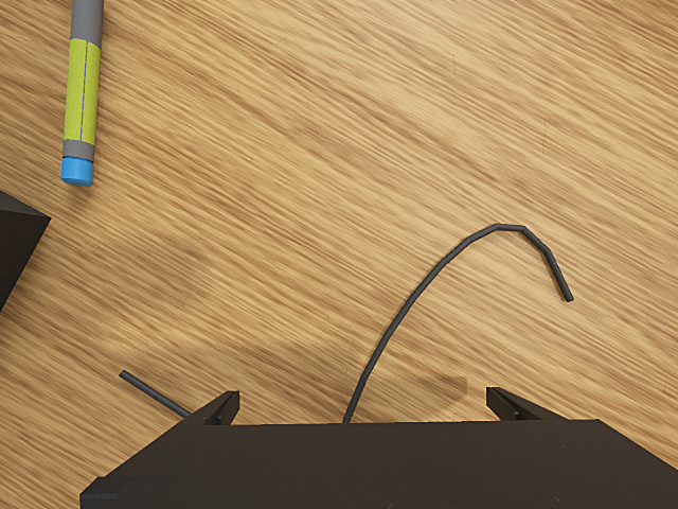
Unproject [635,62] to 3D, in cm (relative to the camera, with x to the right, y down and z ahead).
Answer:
(12.2, -8.0, 14.4)

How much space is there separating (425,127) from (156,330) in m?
0.140

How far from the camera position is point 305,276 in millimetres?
144

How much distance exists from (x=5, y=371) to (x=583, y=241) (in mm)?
245

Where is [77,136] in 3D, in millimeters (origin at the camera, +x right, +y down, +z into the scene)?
(-103, -47, 138)

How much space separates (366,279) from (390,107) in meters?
0.072

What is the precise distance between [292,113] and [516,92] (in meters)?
0.093

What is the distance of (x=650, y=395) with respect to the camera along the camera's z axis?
0.140 meters

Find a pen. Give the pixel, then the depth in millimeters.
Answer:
[82, 92], 138 millimeters

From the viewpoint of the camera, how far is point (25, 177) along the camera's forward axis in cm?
14.7

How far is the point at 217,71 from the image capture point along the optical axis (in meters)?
0.147

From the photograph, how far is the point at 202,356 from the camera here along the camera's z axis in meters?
0.144

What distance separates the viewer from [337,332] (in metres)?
0.143

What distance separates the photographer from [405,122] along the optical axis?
0.476 ft

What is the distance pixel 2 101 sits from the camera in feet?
0.488
